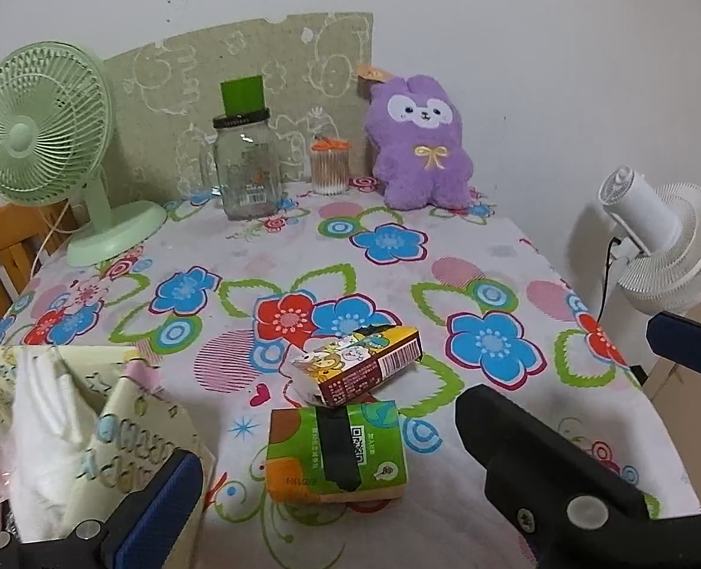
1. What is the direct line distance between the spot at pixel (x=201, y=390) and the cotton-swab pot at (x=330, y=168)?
0.366 m
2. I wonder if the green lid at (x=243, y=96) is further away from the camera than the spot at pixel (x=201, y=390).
Yep
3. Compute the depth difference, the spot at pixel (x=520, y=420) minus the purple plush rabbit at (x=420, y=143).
-0.381 m
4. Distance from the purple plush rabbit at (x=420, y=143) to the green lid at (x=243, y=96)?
0.228 m
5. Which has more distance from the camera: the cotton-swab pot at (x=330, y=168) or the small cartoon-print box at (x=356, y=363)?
The cotton-swab pot
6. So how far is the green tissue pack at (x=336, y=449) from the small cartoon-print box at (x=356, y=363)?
0.049 m
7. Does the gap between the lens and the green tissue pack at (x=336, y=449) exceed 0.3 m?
Nope
